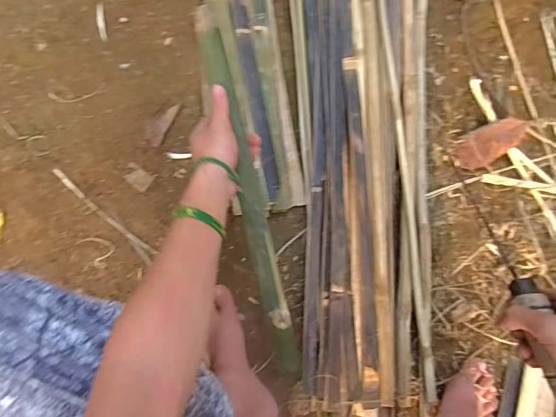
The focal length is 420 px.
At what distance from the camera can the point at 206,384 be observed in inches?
22.10

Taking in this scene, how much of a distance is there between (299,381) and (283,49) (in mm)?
592

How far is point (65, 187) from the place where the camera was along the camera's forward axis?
715 mm

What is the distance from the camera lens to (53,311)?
1.293ft

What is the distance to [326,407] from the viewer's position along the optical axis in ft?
2.263

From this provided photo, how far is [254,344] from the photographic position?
2.403 ft

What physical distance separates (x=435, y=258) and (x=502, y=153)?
0.223 meters

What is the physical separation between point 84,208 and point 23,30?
0.382 m

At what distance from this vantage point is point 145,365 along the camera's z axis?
0.323 metres

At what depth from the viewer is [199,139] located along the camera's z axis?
513 mm

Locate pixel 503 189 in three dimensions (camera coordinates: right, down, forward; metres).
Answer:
(0.395, -0.033, 0.813)

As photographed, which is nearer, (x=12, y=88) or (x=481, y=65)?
(x=12, y=88)

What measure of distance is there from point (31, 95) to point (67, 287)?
36.8cm

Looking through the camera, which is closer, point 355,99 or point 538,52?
point 355,99

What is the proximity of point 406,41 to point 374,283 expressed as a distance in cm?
44.7

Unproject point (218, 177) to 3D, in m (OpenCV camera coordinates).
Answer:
(-0.069, -0.035, 0.475)

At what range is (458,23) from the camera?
2.779ft

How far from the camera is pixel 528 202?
32.23 inches

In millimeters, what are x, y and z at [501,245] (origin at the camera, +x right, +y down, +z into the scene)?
(390, 66, 807)

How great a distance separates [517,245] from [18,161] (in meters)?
0.895
